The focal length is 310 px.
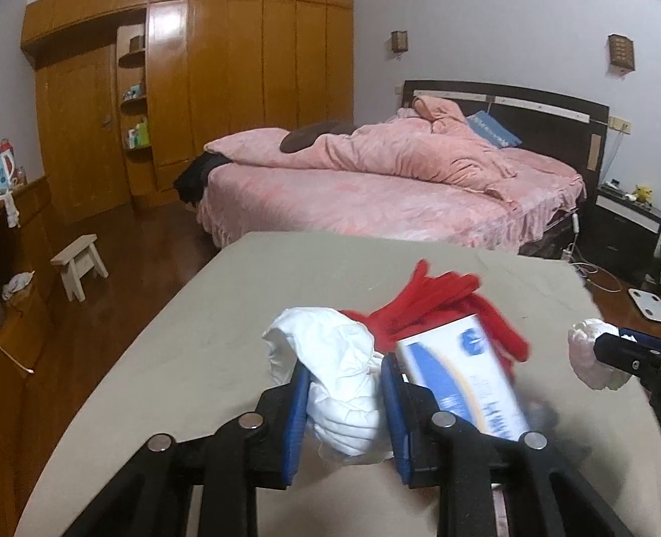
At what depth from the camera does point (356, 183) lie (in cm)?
98.4

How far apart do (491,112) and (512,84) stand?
1.030 ft

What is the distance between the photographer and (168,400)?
8.93 inches

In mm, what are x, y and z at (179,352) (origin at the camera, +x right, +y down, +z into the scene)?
(-155, 84, 280)

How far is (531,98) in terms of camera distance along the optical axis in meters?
1.649

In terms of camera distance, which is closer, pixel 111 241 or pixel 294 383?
pixel 294 383

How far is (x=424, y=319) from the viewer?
8.92 inches

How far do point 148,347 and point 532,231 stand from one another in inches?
50.16

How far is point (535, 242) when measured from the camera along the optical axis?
106.5cm

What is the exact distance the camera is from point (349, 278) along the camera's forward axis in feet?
1.290

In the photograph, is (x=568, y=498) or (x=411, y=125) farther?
(x=411, y=125)

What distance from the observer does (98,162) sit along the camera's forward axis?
2391mm

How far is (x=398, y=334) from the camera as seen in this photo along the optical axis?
0.218m

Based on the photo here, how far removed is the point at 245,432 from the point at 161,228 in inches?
95.00

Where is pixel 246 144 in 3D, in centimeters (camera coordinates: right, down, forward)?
(-43.7, -64.3, 146.1)

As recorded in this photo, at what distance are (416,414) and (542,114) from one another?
2.430 m

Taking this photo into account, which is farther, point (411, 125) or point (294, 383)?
point (411, 125)

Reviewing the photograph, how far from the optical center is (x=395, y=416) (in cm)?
8.1

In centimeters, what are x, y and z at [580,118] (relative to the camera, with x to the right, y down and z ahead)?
(166.9, -105.6, 137.2)

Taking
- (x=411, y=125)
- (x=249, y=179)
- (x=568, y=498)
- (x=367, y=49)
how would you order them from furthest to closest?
1. (x=367, y=49)
2. (x=411, y=125)
3. (x=249, y=179)
4. (x=568, y=498)

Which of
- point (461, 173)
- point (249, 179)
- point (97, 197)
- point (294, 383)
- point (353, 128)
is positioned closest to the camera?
point (294, 383)

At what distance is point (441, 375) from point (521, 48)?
2625 millimetres

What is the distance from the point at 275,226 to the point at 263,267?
432 mm
